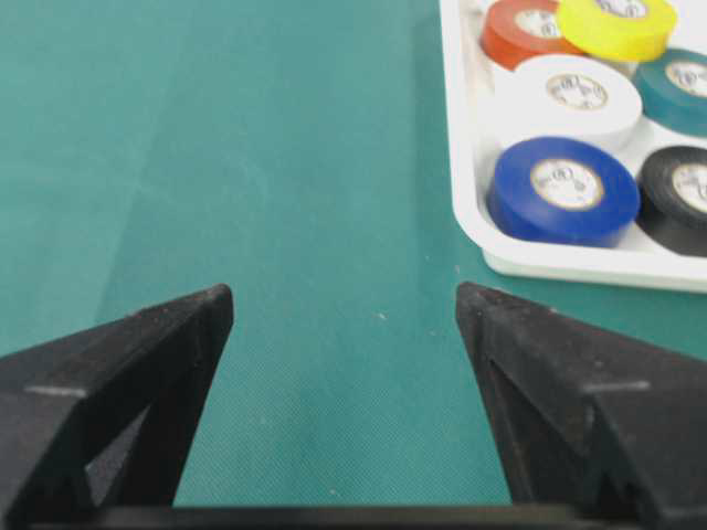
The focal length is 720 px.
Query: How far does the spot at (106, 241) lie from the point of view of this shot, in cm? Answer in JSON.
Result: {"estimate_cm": 34.2}
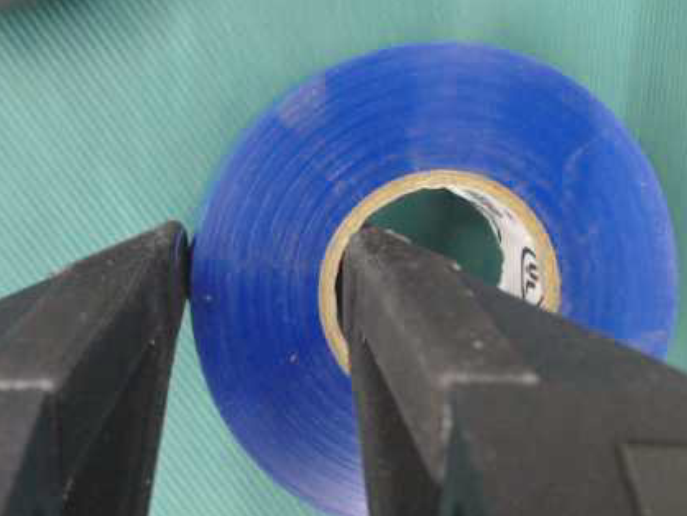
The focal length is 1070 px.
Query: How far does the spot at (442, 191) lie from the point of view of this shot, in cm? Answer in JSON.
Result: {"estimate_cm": 18.3}
